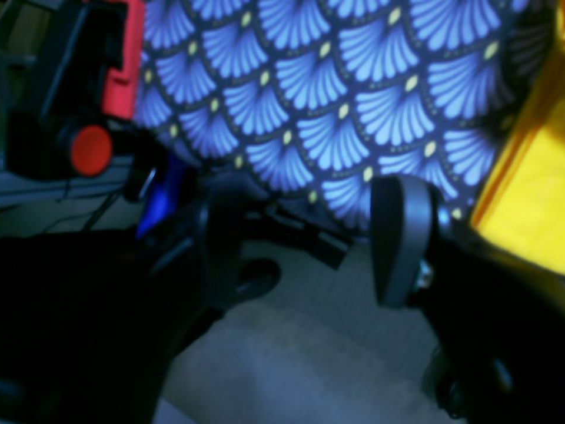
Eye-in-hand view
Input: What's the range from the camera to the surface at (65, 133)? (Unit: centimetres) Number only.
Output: 13.6
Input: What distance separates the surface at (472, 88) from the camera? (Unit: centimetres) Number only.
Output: 11.5
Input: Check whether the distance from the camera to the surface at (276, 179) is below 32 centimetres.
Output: yep
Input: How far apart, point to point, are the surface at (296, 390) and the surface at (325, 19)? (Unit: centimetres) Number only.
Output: 117.6
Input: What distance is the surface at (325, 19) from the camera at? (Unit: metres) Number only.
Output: 0.130
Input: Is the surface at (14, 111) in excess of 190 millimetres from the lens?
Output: nope
